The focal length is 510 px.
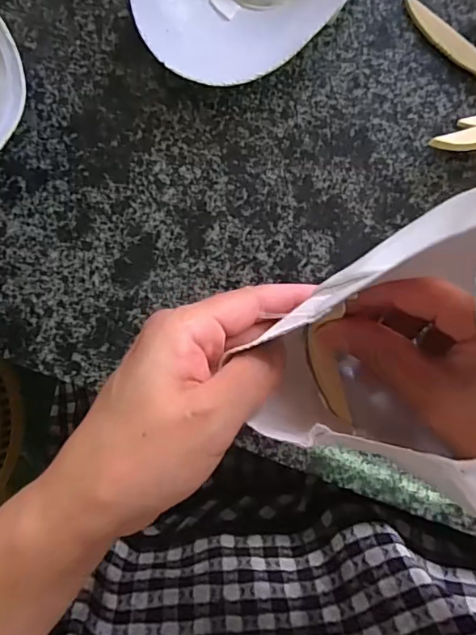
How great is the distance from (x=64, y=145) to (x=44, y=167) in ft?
0.061

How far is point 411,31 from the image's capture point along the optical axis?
302 millimetres

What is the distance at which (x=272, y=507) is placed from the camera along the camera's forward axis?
0.367 metres

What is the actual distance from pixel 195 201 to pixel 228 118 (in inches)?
2.20

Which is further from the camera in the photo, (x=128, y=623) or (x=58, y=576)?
(x=128, y=623)

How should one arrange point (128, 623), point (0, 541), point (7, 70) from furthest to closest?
point (128, 623), point (7, 70), point (0, 541)

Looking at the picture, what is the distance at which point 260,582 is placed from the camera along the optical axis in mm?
321

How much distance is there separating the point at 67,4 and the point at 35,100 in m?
0.066

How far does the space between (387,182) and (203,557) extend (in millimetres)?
255

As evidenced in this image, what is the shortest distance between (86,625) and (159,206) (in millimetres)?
233

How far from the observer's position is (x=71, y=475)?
0.202 m

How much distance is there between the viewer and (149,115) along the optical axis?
0.302m

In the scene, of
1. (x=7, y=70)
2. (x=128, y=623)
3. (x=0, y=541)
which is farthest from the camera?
(x=128, y=623)

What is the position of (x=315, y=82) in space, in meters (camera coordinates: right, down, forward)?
(0.048, -0.147, 0.303)

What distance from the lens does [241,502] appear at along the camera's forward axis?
0.369 m

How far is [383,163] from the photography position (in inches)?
12.06

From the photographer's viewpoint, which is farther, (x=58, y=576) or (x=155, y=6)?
(x=155, y=6)

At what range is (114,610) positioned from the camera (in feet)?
0.994

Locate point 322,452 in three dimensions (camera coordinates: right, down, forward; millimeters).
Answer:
(49, 78, 316)

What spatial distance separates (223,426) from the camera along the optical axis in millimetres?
204

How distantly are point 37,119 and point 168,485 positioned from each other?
23.6 cm

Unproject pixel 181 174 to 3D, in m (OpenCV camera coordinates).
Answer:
(-0.035, -0.090, 0.306)

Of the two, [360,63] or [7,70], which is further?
[360,63]
